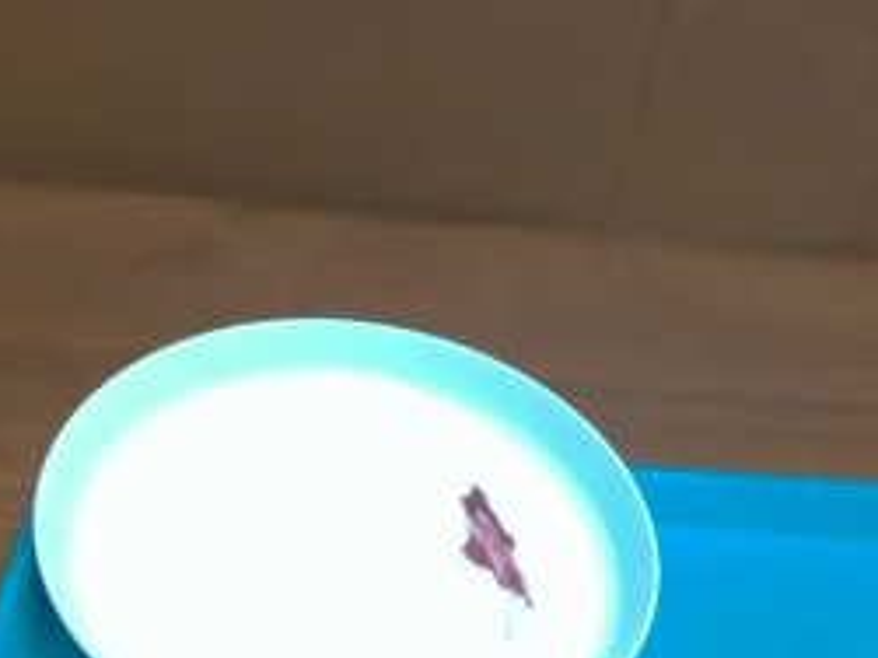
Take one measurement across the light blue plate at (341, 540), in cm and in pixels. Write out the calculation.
Physical size ≈ 18.4 cm
Edges: (36, 546), (655, 546)
Size in the image = 655 − 36 = 619 px
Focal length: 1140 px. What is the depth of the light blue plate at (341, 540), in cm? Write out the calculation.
Depth = focal length × physical size / size in the image = 1140 × 18.4 / 619 = 33.9 cm
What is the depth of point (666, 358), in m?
0.507
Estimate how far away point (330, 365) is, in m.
0.408
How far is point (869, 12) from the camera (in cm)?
55.9
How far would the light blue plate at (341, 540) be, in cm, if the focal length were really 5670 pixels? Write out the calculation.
Depth = focal length × physical size / size in the image = 5670 × 18.4 / 619 = 168.5 cm
